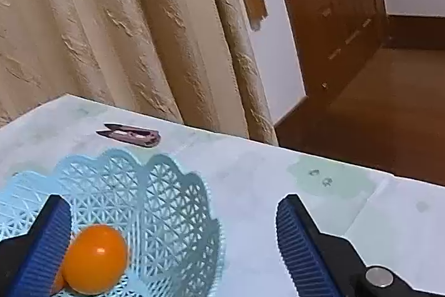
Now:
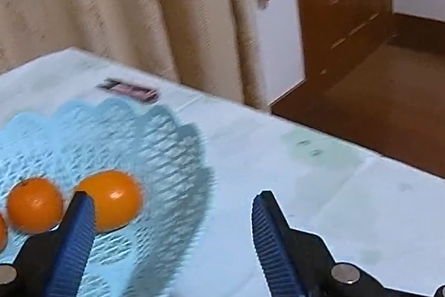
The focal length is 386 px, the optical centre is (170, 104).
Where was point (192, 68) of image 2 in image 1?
[192, 99]
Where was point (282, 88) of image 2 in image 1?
[285, 108]
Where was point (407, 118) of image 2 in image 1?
[413, 119]
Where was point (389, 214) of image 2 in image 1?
[409, 238]
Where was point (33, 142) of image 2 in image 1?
[35, 201]
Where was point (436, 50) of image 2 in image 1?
[433, 46]
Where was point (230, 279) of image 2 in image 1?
out of view
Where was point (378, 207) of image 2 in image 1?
[398, 232]
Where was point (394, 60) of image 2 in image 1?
[392, 63]
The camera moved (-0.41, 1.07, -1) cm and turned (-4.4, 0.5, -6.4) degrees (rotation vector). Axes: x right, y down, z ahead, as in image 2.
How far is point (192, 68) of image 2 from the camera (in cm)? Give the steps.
Match in image 1: (192, 99)
Lens distortion: small
Corrected for the turn = (192, 99) rotated by (4.4, -0.5, 6.4) degrees = (191, 72)
Parallax in y = 72 - 68 = 4 px, too small to triangulate
Estimated depth: about 97.3 cm
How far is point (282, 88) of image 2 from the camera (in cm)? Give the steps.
Match in image 1: (285, 108)
Lens distortion: small
Corrected for the turn = (285, 108) rotated by (4.4, -0.5, 6.4) degrees = (282, 91)
Parallax in y = 91 - 88 = 3 px, too small to triangulate
Estimated depth: about 146.4 cm
